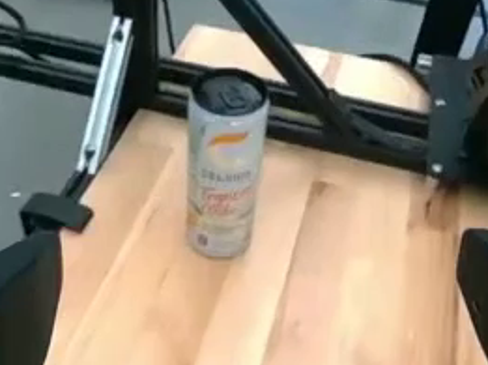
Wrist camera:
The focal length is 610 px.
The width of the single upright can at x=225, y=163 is 5 cm.
